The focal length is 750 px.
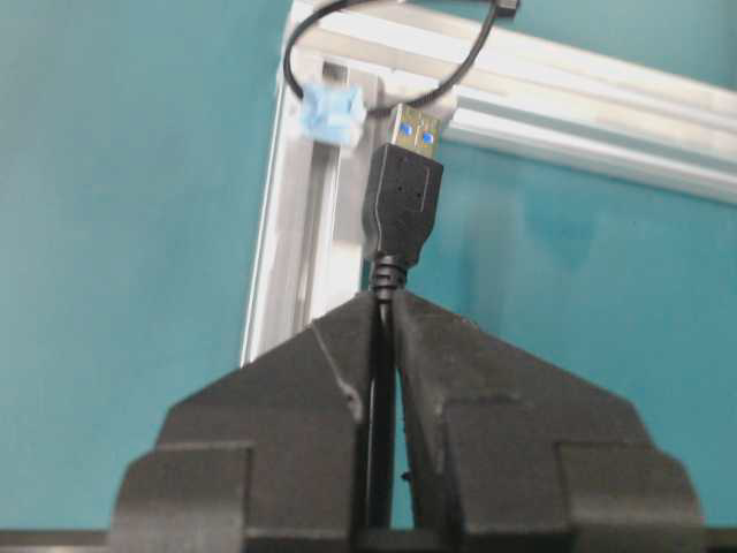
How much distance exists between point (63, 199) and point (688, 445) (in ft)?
0.729

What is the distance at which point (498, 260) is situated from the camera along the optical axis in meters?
0.263

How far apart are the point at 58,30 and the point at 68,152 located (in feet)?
0.147

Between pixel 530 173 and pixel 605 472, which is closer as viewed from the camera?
pixel 605 472

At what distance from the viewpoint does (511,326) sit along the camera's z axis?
25.6 cm

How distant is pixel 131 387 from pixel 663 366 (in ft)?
0.596

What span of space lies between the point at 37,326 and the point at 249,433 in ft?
0.508

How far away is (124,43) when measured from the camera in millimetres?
251

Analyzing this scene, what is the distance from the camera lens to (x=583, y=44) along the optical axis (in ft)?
1.004

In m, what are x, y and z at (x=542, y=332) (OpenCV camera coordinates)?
(0.062, 0.016, 0.259)

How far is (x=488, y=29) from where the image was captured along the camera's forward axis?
187 mm

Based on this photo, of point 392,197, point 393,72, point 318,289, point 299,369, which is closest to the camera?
point 299,369

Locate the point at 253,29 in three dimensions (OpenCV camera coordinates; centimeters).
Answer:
(-3.9, -9.1, 26.6)

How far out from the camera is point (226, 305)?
23.1 centimetres

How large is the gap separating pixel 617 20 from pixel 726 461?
18.3cm

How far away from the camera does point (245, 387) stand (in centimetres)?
9.5

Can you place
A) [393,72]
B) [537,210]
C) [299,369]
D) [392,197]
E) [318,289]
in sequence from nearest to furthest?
[299,369] < [392,197] < [318,289] < [393,72] < [537,210]

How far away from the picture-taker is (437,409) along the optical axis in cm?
9.4

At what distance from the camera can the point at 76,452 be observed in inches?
8.13

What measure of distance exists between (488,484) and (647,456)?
0.017 meters

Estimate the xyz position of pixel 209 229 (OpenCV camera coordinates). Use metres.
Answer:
(-0.049, -0.018, 0.238)

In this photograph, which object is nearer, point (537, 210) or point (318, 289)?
point (318, 289)
